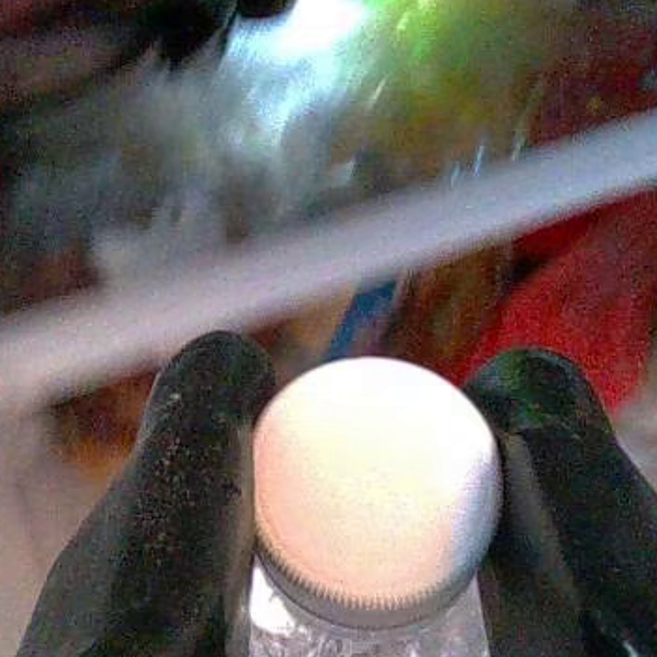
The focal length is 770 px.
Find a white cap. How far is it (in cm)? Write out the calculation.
Position in the image: (379, 476)
Edges: (372, 357), (382, 625)
Size in the image = √((382 − 372)² + (625 − 357)²) = 268 px
Actual size ≈ 2.9 cm
Distance from the camera = focal length × actual size ÷ size in the image = 770 × 2.9 ÷ 268 = 8.3 cm
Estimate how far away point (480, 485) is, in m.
0.081
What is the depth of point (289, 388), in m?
0.088
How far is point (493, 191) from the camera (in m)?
0.321
